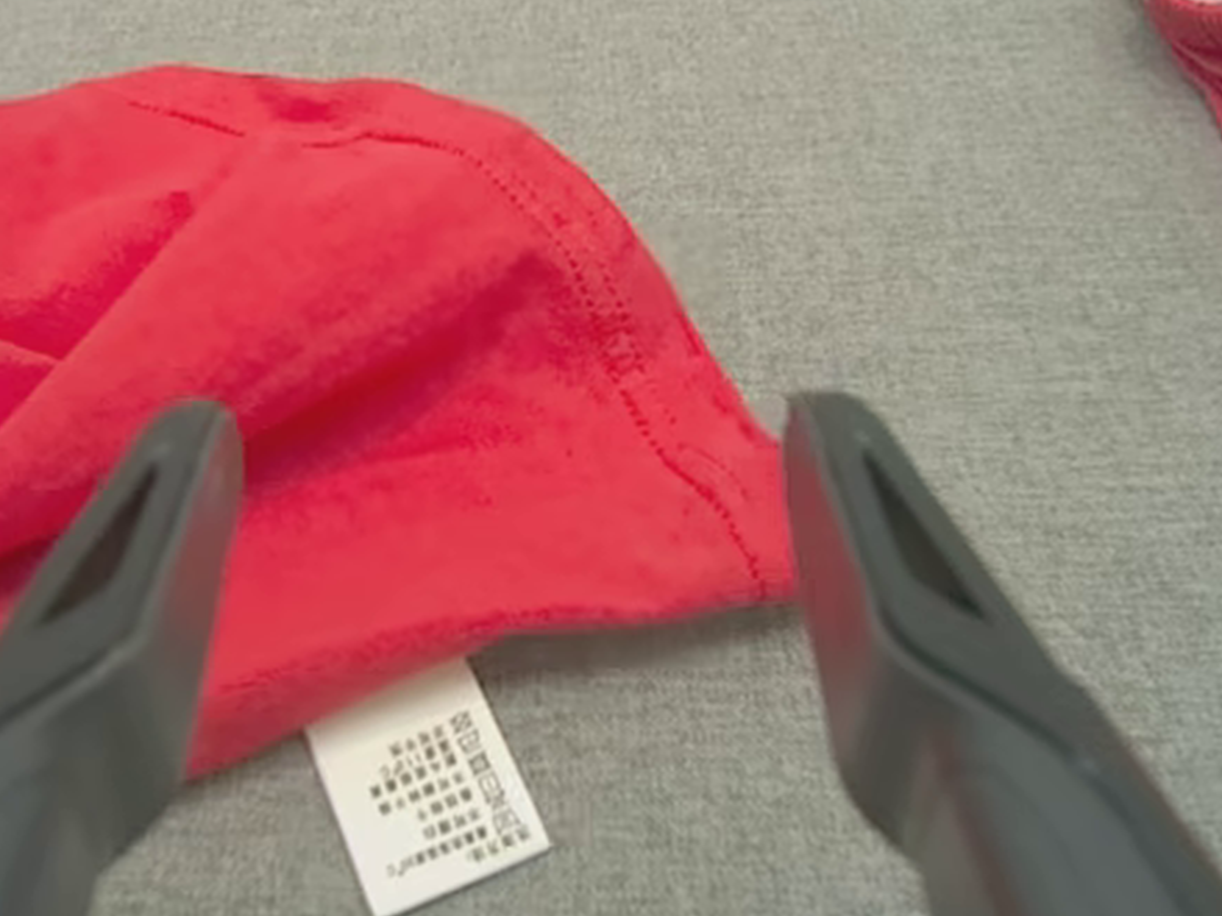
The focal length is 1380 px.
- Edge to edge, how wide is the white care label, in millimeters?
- 26 millimeters.
